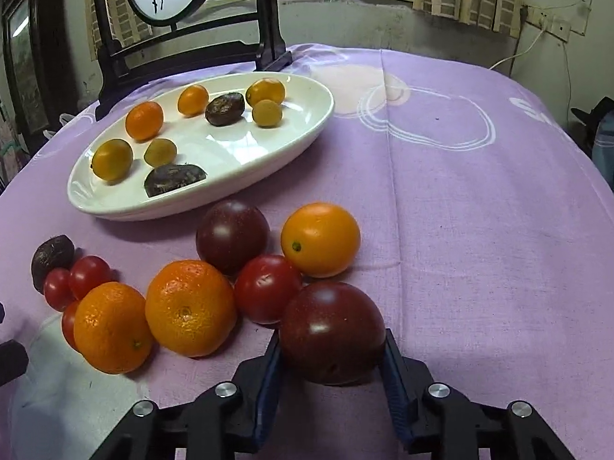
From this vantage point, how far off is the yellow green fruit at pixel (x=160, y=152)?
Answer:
185 millimetres
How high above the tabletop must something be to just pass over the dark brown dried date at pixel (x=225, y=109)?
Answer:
26 millimetres
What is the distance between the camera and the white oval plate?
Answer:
208 millimetres
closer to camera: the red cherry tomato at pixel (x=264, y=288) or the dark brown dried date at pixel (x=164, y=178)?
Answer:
The red cherry tomato
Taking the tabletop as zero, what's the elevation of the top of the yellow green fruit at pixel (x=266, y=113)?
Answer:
22 millimetres
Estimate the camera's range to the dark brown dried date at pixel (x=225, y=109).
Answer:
232 millimetres
